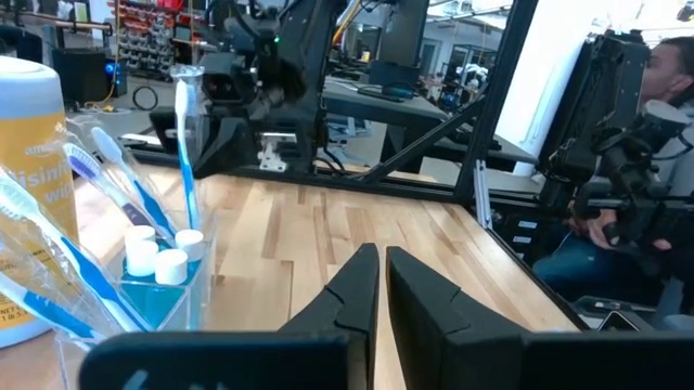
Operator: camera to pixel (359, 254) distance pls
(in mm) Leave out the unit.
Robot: 98
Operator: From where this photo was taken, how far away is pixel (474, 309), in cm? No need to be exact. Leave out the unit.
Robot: 7
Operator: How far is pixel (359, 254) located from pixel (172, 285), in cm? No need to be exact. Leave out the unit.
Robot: 23
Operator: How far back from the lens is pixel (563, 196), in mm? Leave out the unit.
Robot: 836
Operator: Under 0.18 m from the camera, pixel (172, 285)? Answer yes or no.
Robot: no
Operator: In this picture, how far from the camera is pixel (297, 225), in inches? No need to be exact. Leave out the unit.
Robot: 23
